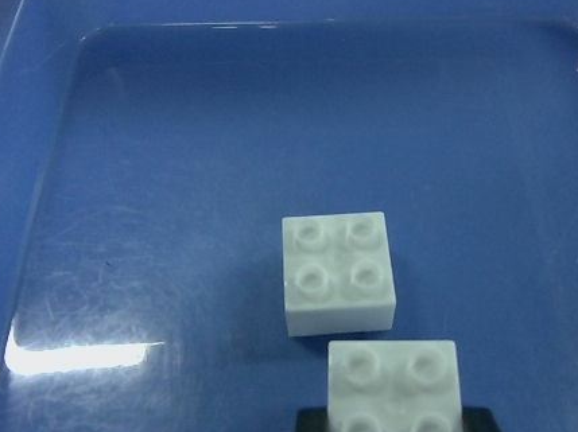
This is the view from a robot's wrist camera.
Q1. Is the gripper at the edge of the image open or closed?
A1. Closed on an object

Q2. what is distance of the held white block @ <394, 412> to the camera
Give it in cm. No need to be exact. Leave out the unit.
A2. 14

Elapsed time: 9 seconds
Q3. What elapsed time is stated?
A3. The stated elapsed time is 9 seconds.

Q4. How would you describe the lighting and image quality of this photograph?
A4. The image is somewhat soft and grainy, with a bright glare reflecting off the surface at the lower left.

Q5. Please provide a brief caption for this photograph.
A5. White bricks in a blue tray

